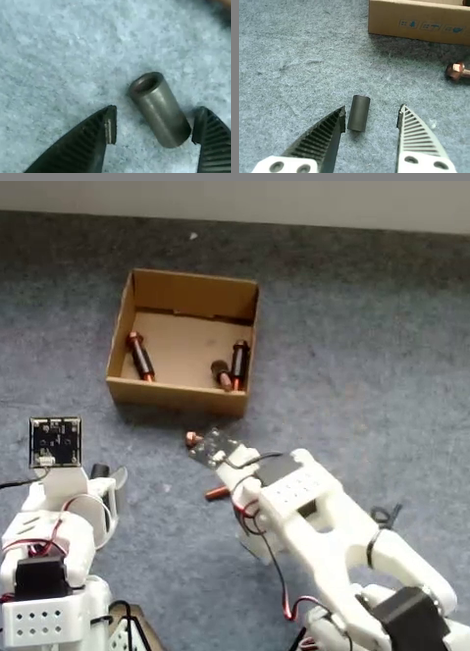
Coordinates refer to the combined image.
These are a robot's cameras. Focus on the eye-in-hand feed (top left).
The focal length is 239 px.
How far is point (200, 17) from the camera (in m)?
0.098
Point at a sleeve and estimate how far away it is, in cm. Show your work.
Position in the image: (161, 109)
Opposite edges: (140, 76), (182, 143)
Span in pixels = √((182 − 140)² + (143 − 76)²) = 79 px
Real span ≈ 3.8 cm
Distance = focal length × real span / span in pixels = 239 × 3.8 / 79 = 11.5 cm
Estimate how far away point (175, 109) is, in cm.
11.1
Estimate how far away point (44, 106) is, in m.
0.125
